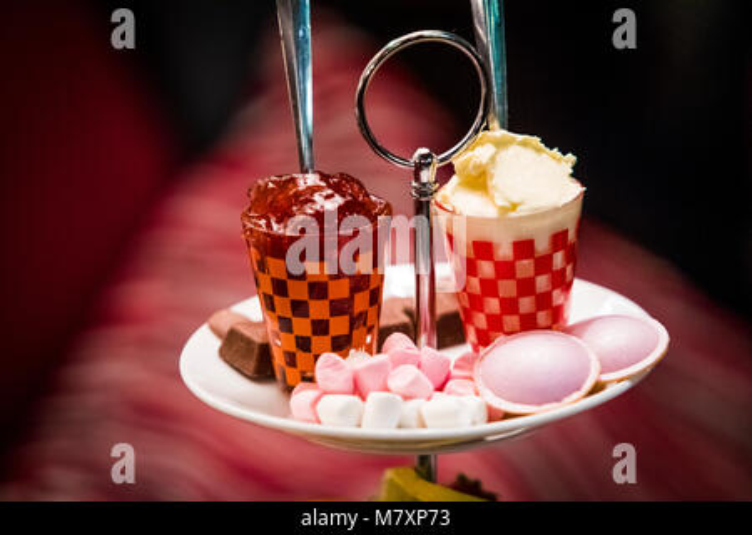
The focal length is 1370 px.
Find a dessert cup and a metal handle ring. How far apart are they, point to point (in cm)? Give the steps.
Dessert cup: at (318, 295), depth ≈ 45.5 cm
Metal handle ring: at (396, 49), depth ≈ 43.7 cm
Gap across the image ≈ 8.3 cm
Depth gap = 45.5 - 43.7 = 1.8 cm
Total distance = sqrt(gap across the image^2 + depth gap^2) = sqrt(8.3^2 + 1.8^2) = 8.5 cm
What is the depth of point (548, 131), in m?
0.582
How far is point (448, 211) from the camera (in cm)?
46.8
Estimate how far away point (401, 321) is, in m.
0.499
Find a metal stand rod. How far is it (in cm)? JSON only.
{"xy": [425, 270], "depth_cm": 45.9}
